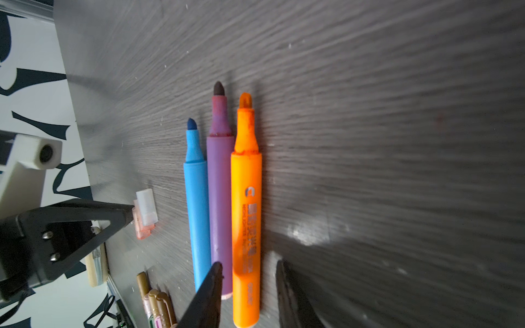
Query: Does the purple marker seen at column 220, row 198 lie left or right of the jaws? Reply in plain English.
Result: The purple marker seen at column 220, row 198 is positioned to the gripper's left.
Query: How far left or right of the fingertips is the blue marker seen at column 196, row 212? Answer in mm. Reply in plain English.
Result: The side offset from the fingertips to the blue marker seen at column 196, row 212 works out to 35 millimeters to the left.
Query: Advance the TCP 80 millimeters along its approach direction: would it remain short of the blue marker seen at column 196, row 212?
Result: nope
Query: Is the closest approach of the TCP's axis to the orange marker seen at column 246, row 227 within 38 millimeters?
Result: yep
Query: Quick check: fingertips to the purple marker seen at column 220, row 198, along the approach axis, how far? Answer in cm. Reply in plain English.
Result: Looking down the gripper's axis, the fingertips are behind the purple marker seen at column 220, row 198 by 2 centimeters.
